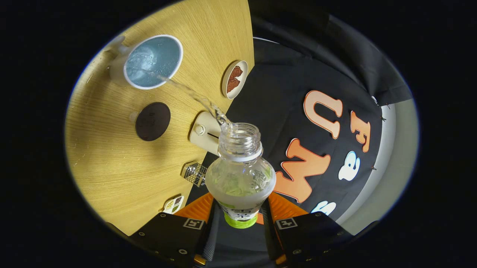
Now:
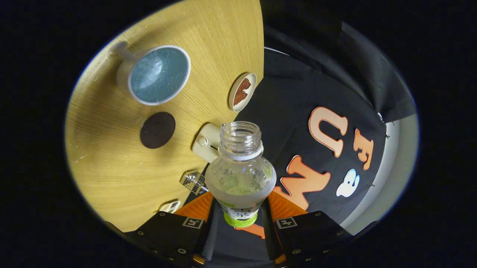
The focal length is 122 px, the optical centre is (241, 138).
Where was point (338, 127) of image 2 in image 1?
[333, 109]
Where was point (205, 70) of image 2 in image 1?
[196, 59]
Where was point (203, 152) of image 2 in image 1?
[200, 141]
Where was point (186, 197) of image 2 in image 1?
[189, 191]
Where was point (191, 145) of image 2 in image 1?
[188, 135]
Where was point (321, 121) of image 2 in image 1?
[316, 104]
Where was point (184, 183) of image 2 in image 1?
[185, 176]
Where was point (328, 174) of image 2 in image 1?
[327, 156]
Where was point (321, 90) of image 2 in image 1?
[313, 75]
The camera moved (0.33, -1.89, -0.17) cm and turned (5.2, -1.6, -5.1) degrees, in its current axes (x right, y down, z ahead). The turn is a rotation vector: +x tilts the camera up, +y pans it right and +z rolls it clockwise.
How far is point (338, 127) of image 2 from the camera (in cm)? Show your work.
Match in image 1: (333, 109)
Lens distortion: too large to triangulate
Depth by eye ≈ 61.4 cm
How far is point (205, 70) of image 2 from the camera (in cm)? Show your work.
Match in image 1: (196, 59)
Lens distortion: too large to triangulate
Depth by eye ≈ 25.4 cm
